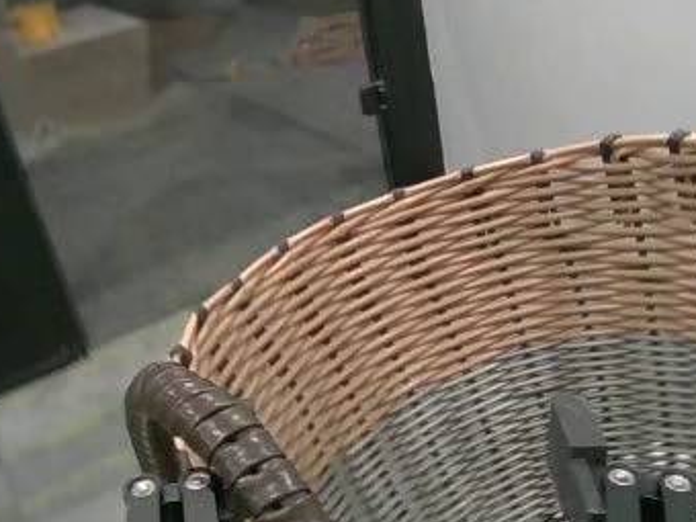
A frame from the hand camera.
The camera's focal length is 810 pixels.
**which is nearer, the surface at (441,87) or the surface at (19,142)
Answer in a sentence.**
The surface at (19,142) is nearer.

**Can you tell how far the surface at (84,277) is from the camera? Tell me briefly.**
1.81 meters.

**Which sits in front relative to the camera, the surface at (58,404) or the surface at (453,84)? Answer in a sentence.**
It looks like the surface at (58,404) is nearer.

**I want to know how far the surface at (19,142) is from the surface at (58,404). Tell me briefly.**
Roughly 0.55 meters in a straight line.

**What distance is the surface at (285,164) from the camera at? Tell me briefly.**
1.99 meters or so.

**what's the real distance the surface at (441,87) to the surface at (84,277)
Tell me briefly.**
Roughly 0.98 meters in a straight line.

**What's the range from the camera to the surface at (39,306)? Tell me briefly.**
Around 1.74 meters.

